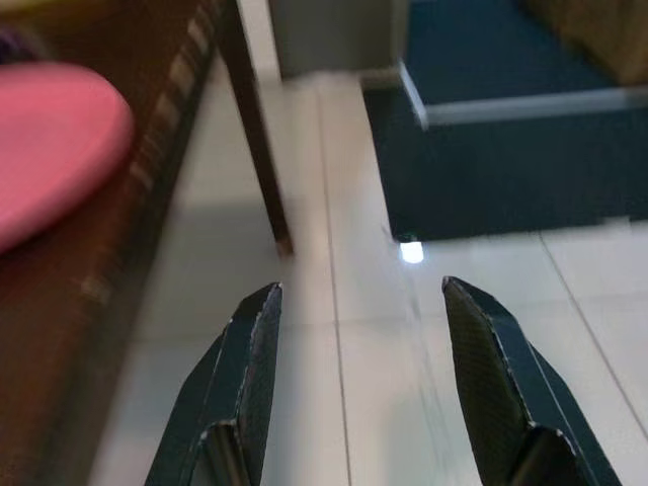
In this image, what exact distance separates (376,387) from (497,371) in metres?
0.81

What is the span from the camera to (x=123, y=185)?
25.1cm

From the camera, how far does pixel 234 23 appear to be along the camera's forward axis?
61.7 centimetres

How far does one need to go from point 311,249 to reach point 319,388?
1.169 feet

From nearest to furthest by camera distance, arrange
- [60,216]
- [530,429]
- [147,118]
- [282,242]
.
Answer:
[530,429] < [60,216] < [147,118] < [282,242]

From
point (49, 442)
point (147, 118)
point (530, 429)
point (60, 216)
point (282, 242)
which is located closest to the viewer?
point (530, 429)

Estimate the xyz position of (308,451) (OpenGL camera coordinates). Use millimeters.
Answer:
(-38, -394, -780)

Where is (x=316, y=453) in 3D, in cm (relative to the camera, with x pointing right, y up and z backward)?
(-2.3, -39.6, -77.6)

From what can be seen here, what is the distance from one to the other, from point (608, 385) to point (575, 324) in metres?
0.13

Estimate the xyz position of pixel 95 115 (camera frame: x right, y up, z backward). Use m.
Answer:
(-0.162, 0.087, -0.287)

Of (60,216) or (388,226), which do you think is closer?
(60,216)

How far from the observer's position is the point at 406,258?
3.347ft

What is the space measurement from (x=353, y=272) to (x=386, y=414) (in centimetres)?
33.6

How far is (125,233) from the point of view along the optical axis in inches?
9.31

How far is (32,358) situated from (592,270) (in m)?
1.07

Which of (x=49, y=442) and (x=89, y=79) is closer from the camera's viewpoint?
(x=49, y=442)

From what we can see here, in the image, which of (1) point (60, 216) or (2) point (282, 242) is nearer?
(1) point (60, 216)

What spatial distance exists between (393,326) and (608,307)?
46.4 centimetres

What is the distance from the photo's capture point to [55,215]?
23.8cm

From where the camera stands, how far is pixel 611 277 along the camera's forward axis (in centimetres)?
93.7

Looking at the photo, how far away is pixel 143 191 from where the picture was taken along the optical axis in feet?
0.86

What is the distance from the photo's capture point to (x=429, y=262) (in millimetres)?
1007

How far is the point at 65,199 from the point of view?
0.790 ft
